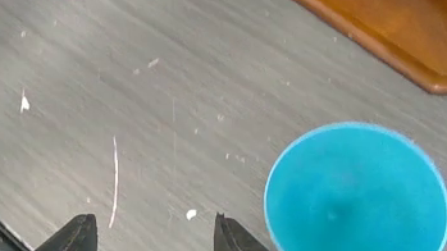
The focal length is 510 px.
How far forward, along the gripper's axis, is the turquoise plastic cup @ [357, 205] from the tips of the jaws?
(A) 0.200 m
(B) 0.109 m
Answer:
(B) 0.109 m
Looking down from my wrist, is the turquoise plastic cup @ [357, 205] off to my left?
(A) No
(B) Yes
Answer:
(A) No
